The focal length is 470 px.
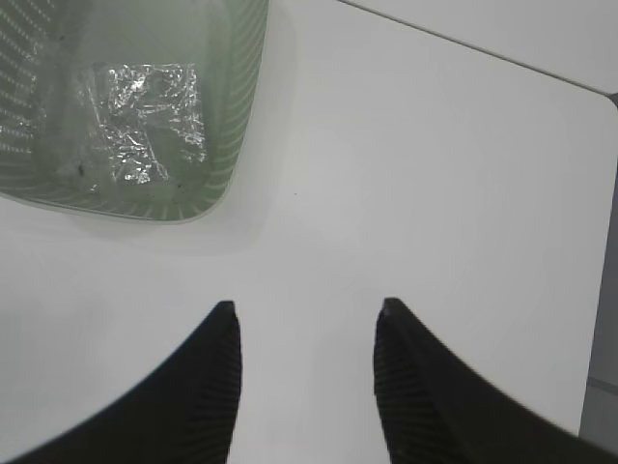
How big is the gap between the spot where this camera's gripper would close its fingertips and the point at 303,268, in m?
0.266

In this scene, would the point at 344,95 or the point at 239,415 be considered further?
the point at 344,95

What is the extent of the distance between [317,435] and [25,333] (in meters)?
0.229

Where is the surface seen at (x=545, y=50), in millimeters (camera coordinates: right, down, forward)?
(224, -156, 457)

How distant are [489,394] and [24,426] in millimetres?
359

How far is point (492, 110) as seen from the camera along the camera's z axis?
1.443 ft

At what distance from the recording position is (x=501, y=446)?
6.2 cm

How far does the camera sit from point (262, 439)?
0.369 m

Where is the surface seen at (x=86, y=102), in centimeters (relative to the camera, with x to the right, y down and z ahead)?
(-16.0, -7.9, 33.9)

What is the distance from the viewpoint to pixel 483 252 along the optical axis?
1.404ft

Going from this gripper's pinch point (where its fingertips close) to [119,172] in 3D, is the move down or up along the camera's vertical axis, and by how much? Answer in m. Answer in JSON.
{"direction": "up", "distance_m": 0.056}

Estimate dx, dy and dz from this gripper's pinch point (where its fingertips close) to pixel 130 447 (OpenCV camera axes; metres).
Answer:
(-0.023, 0.005, -0.058)

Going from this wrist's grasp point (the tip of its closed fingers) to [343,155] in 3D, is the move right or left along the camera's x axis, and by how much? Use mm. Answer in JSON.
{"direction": "right", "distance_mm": 28}

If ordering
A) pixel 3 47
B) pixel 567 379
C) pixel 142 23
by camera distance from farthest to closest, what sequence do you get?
pixel 567 379 > pixel 142 23 > pixel 3 47

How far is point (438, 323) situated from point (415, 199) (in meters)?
0.109

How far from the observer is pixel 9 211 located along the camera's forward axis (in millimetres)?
336

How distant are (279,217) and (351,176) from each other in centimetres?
7.1

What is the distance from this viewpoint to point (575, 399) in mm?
442

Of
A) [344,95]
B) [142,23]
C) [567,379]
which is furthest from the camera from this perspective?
[567,379]

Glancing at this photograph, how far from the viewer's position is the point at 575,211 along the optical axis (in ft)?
1.491

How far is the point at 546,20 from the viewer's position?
0.460 m

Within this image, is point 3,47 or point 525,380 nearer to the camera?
point 3,47

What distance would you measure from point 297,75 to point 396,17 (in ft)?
0.353

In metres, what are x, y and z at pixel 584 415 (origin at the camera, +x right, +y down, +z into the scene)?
(0.275, 0.202, 0.480)

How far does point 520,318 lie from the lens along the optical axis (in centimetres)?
43.3

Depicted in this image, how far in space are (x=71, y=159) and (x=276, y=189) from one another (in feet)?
0.493

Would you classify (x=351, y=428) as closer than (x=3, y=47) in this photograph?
No
